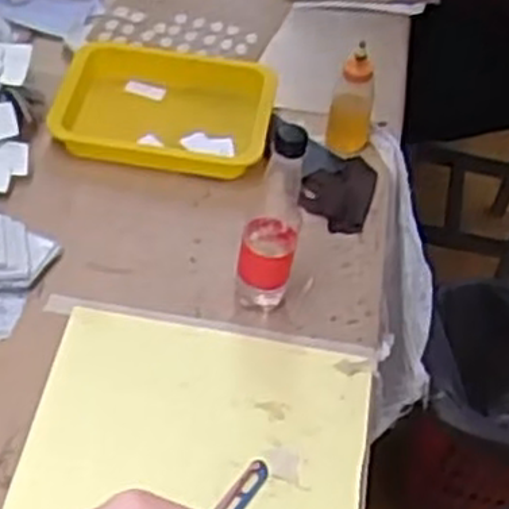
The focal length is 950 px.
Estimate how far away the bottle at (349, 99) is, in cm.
114.8
